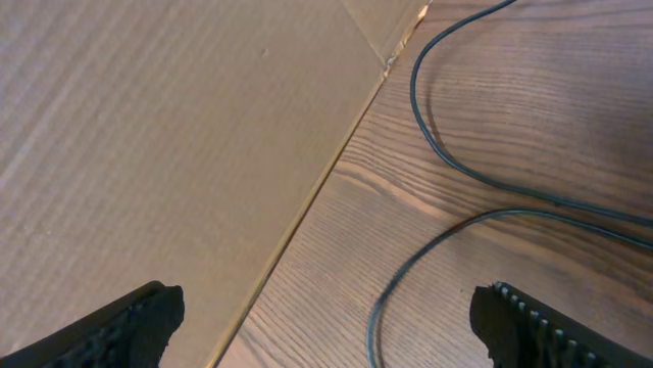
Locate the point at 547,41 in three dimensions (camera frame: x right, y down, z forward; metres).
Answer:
(0.192, -0.125, 0.287)

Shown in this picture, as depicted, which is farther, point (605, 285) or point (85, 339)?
point (605, 285)

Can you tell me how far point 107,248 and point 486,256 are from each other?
10.98 inches

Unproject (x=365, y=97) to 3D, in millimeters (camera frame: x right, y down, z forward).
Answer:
(41, -95, 366)

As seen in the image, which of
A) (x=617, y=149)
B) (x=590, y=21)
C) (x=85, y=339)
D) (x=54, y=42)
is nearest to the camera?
(x=85, y=339)

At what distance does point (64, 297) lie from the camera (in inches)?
9.30

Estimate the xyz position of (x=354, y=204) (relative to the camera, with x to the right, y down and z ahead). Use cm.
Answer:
(2.5, 2.0, 32.4)

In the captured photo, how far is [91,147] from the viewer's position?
22.0 cm

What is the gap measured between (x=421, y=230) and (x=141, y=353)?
229mm

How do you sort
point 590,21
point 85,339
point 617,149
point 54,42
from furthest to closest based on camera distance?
point 590,21 → point 617,149 → point 54,42 → point 85,339

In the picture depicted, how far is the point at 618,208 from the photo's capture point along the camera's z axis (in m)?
0.209

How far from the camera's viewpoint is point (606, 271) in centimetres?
19.9

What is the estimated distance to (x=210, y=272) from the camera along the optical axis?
30.5 centimetres

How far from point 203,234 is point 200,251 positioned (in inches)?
0.66

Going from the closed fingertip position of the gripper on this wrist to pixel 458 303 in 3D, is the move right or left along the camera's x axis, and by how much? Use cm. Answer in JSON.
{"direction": "right", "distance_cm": 9.4}

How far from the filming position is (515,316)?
0.081 metres

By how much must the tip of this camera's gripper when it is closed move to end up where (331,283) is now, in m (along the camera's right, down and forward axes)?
(0.003, 0.056, 0.206)

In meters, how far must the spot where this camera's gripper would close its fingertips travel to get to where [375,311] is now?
0.188

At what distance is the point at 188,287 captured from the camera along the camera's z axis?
29.5 centimetres

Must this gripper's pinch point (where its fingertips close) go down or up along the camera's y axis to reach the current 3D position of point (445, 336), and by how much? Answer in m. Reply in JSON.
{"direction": "down", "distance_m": 0.073}

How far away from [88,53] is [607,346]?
272 millimetres

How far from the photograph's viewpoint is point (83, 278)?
0.240 m

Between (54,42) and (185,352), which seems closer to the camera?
(54,42)

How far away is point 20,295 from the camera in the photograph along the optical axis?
220 millimetres

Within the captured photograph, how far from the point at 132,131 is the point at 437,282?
0.248 meters

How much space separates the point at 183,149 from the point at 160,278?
0.111 meters

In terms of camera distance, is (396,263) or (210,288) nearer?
(396,263)
